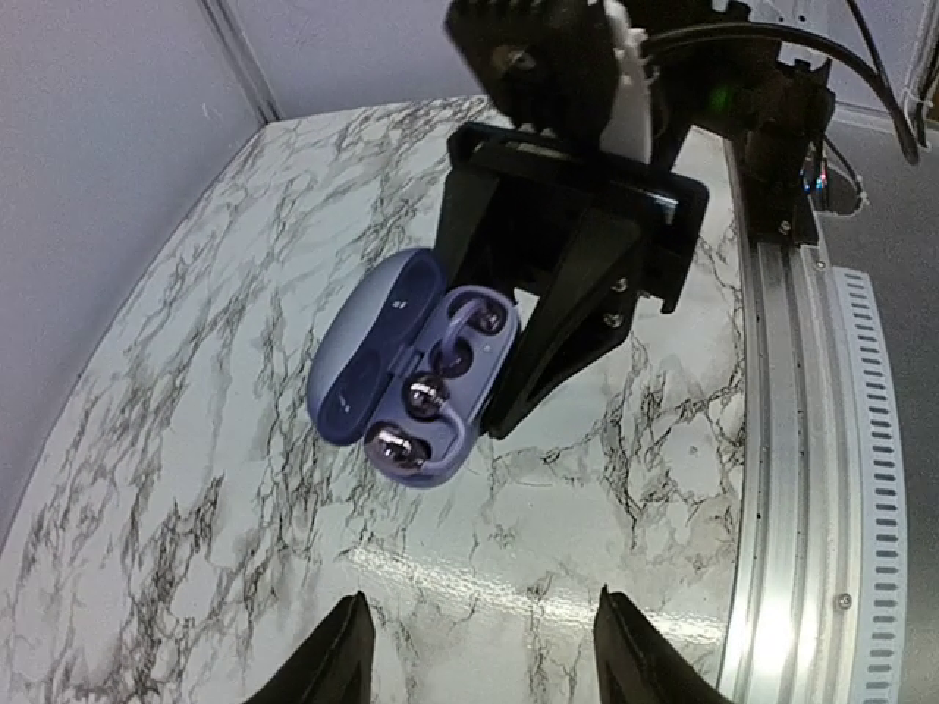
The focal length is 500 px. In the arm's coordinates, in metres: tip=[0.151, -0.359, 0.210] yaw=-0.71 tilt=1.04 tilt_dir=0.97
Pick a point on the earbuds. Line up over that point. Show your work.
Earbuds: at (427, 390)
Spot straight below the gripper: (550, 642)
Offset right in the picture ≈ -0.016 m
Offset up in the picture ≈ 0.061 m
Picture right, in the arm's axes = (cos(yaw), sin(yaw)) = (cos(-0.71), sin(-0.71)) = (0.758, -0.652)
Picture up, in the arm's axes = (-sin(yaw), cos(yaw)) = (0.652, 0.758)
Move = offset right × picture right + offset up × picture up = -0.016 × (0.758, -0.652) + 0.061 × (0.652, 0.758) = (0.028, 0.057) m
Goal = tip + move = (0.151, -0.359) + (0.028, 0.057) = (0.179, -0.302) m
Length of the move = √(0.028² + 0.057²) = 0.064 m
Lined up already (within 0.02 m)? 0.064 ≥ 0.02, so no
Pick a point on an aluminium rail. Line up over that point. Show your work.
Aluminium rail: at (800, 440)
Spot straight below the gripper: (550, 642)
Offset right in the picture ≈ 0.182 m
Offset up in the picture ≈ 0.106 m
Picture right, in the arm's axes = (cos(yaw), sin(yaw)) = (cos(-0.71), sin(-0.71)) = (0.758, -0.652)
Picture up, in the arm's axes = (-sin(yaw), cos(yaw)) = (0.652, 0.758)
Move = offset right × picture right + offset up × picture up = 0.182 × (0.758, -0.652) + 0.106 × (0.652, 0.758) = (0.207, -0.038) m
Goal = tip + move = (0.151, -0.359) + (0.207, -0.038) = (0.358, -0.397) m
Length of the move = √(0.207² + (-0.038)²) = 0.210 m
Lined up already (within 0.02 m)? 0.210 ≥ 0.02, so no
